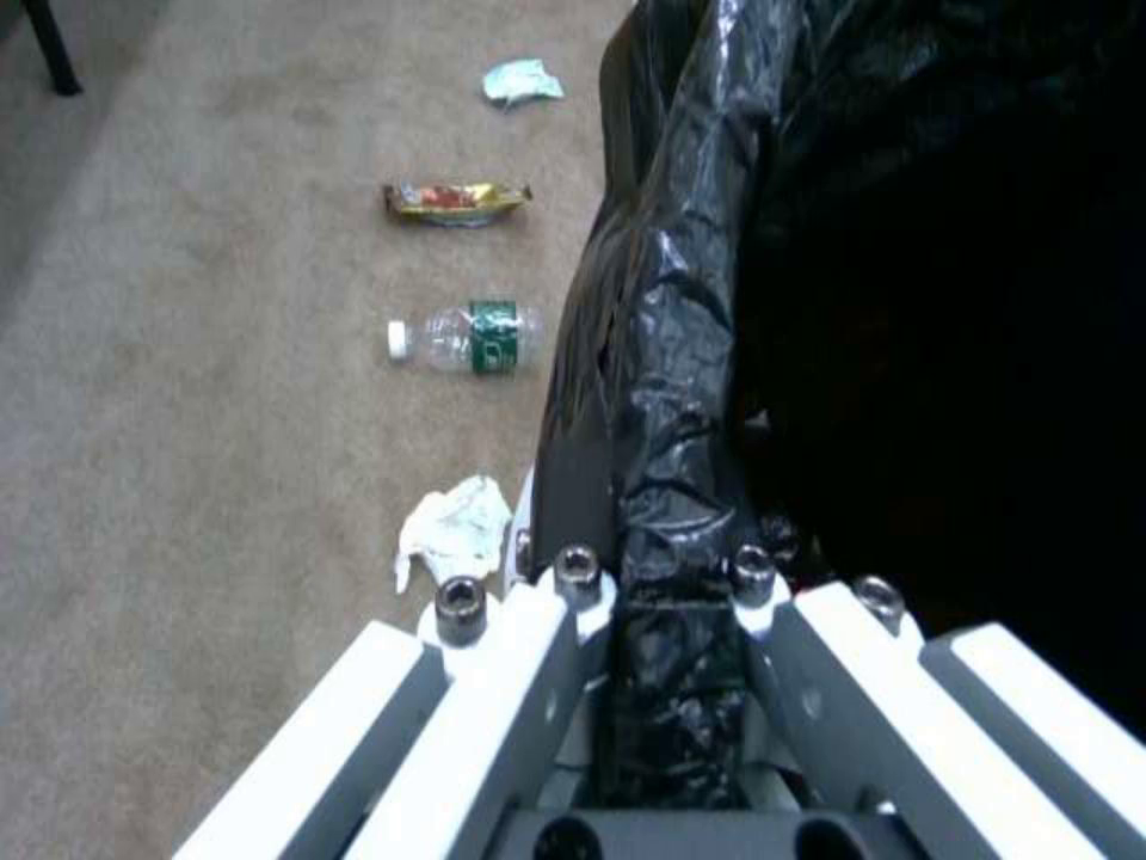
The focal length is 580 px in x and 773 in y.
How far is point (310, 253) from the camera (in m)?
0.710
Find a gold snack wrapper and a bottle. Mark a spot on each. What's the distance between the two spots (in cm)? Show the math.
Gold snack wrapper: at (475, 204), depth ~ 79.6 cm
Bottle: at (479, 338), depth ~ 65.1 cm
Gap across the image ~ 15.7 cm
Depth gap = 79.6 - 65.1 = 14.5 cm
Total distance = sqrt(gap across the image**2 + depth gap**2) = sqrt(15.7**2 + 14.5**2) = 21.4 cm
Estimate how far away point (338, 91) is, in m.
0.865
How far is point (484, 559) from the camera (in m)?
0.581
